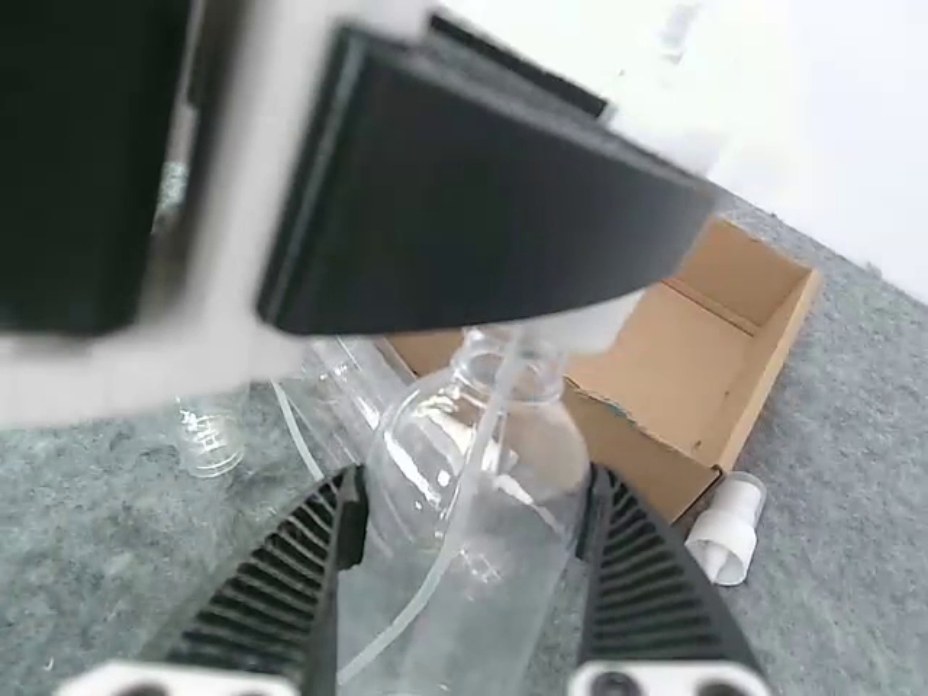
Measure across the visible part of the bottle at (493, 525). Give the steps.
Real span ≈ 4.1 cm
Edge pixels: (370, 497), (573, 544)
Span in the image = √((573 − 370)² + (544 − 497)²) = 208 px
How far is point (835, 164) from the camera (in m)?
0.409
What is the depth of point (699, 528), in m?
0.253
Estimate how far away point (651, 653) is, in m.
0.083
